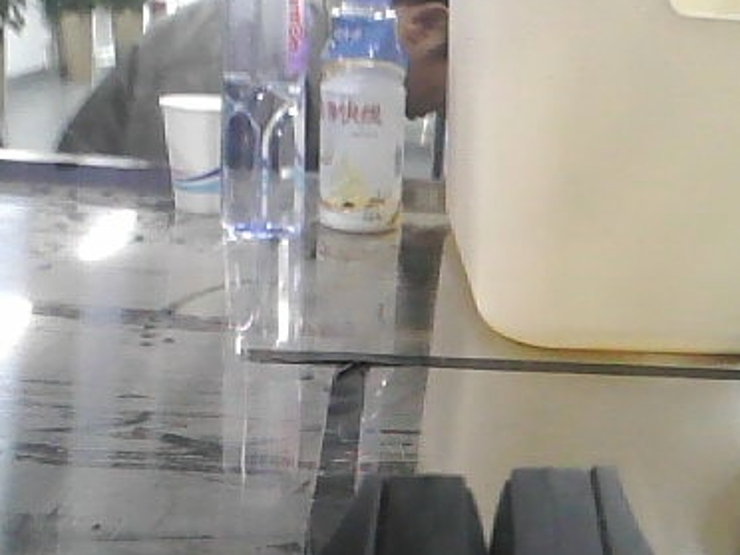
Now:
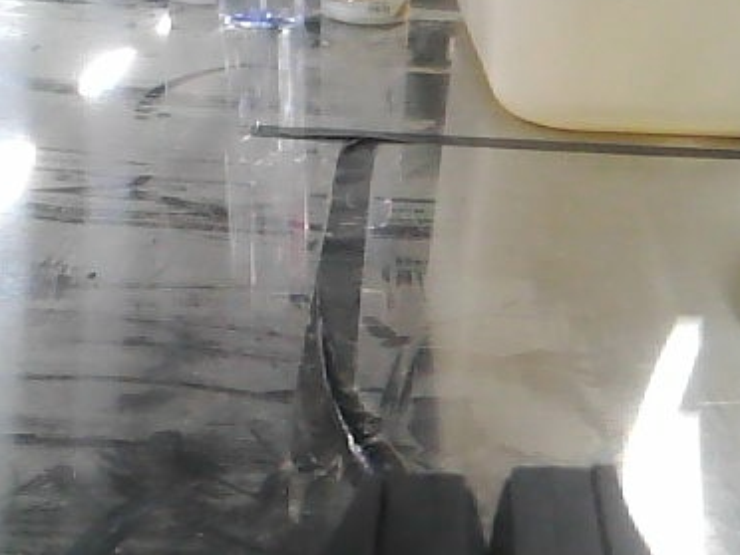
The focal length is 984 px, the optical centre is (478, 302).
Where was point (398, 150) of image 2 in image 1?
[388, 374]
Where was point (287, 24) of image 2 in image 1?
[286, 235]
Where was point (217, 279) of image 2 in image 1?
[214, 527]
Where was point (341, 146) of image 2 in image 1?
[334, 371]
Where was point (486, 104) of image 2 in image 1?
[473, 319]
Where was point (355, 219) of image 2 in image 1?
[346, 455]
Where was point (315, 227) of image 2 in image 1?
[308, 465]
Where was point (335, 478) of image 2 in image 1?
out of view
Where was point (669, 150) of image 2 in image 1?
[644, 369]
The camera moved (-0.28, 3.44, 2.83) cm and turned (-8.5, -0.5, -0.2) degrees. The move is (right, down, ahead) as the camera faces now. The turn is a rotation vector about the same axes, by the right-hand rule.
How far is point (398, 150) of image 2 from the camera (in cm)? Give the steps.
In image 1: (388, 374)
Lens distortion: small
Corrected for the turn = (388, 374) rotated by (8.5, 0.5, 0.2) degrees = (397, 227)
Shift in y = 227 - 150 = 77 px
Pixels from centre = 227 - 302 = -75 px
Depth = (focal length * move down - pixels from centre * move ahead) / shift = (984 * 3.44 - (-75) * 2.83) / 77 = (3384.96 - (-212.25)) / 77 = 3597.21 / 77 = 46.7 cm
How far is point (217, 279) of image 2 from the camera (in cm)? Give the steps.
In image 1: (214, 527)
Lens distortion: small
Corrected for the turn = (214, 527) rotated by (8.5, 0.5, 0.2) degrees = (228, 376)
Shift in y = 376 - 279 = 97 px
Pixels from centre = 376 - 302 = 74 px
Depth = (focal length * move down - pixels from centre * move ahead) / shift = (984 * 3.44 - 74 * 2.83) / 97 = (3384.96 - 209.42) / 97 = 3175.54 / 97 = 32.7 cm
